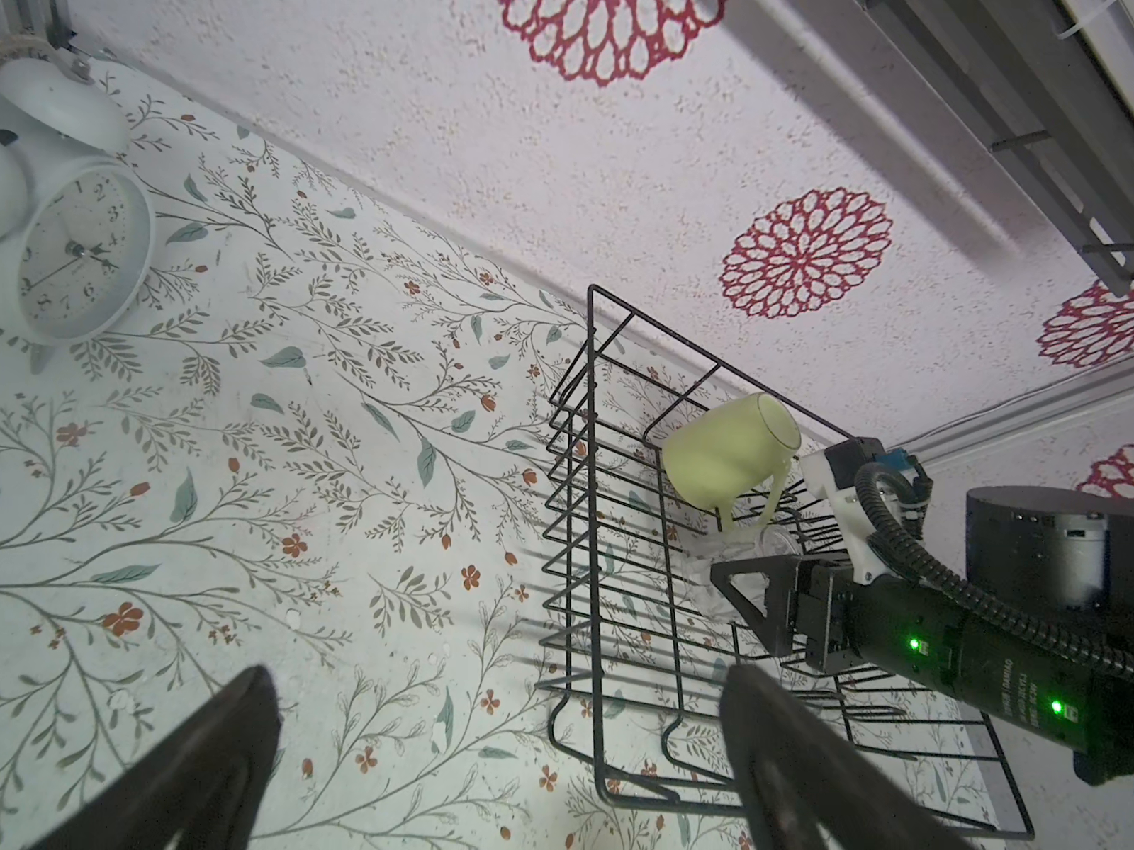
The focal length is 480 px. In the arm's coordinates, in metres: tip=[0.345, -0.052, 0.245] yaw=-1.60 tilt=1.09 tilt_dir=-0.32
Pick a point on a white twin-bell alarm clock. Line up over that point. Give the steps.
White twin-bell alarm clock: pixel (10, 214)
Spot straight below the gripper: (314, 716)
Error right in the image ≈ -0.178 m
Error up in the image ≈ 0.171 m
Image right, in the arm's axes = (cos(yaw), sin(yaw)) = (cos(-1.60), sin(-1.60)) = (-0.029, -1.000)
Image up, in the arm's axes = (-sin(yaw), cos(yaw)) = (1.000, -0.029)
Move = error right × image right + error up × image up = -0.178 × (-0.029, -1.000) + 0.171 × (1.000, -0.029) = (0.176, 0.173) m
Goal = tip + move = (0.345, -0.052) + (0.176, 0.173) = (0.521, 0.121) m
Length of the move = √(0.176² + 0.173²) = 0.247 m
Lined up to begin with (within 0.02 m)? 0.247 ≥ 0.02, so no
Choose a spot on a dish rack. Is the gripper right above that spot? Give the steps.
Dish rack: pixel (643, 656)
Spot straight below the gripper: (314, 716)
Error right in the image ≈ 0.250 m
Error up in the image ≈ 0.042 m
Image right, in the arm's axes = (cos(yaw), sin(yaw)) = (cos(-1.60), sin(-1.60)) = (-0.029, -1.000)
Image up, in the arm's axes = (-sin(yaw), cos(yaw)) = (1.000, -0.029)
Move = error right × image right + error up × image up = 0.250 × (-0.029, -1.000) + 0.042 × (1.000, -0.029) = (0.035, -0.251) m
Goal = tip + move = (0.345, -0.052) + (0.035, -0.251) = (0.380, -0.303) m
Length of the move = √(0.035² + (-0.251)²) = 0.253 m
Lined up (within 0.02 m)? 0.253 ≥ 0.02, so no
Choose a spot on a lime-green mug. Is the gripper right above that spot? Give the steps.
Lime-green mug: pixel (733, 450)
Spot straight below the gripper: (314, 716)
Error right in the image ≈ 0.304 m
Error up in the image ≈ 0.196 m
Image right, in the arm's axes = (cos(yaw), sin(yaw)) = (cos(-1.60), sin(-1.60)) = (-0.029, -1.000)
Image up, in the arm's axes = (-sin(yaw), cos(yaw)) = (1.000, -0.029)
Move = error right × image right + error up × image up = 0.304 × (-0.029, -1.000) + 0.196 × (1.000, -0.029) = (0.187, -0.310) m
Goal = tip + move = (0.345, -0.052) + (0.187, -0.310) = (0.532, -0.362) m
Length of the move = √(0.187² + (-0.310)²) = 0.362 m
Lined up (within 0.02 m)? 0.362 ≥ 0.02, so no
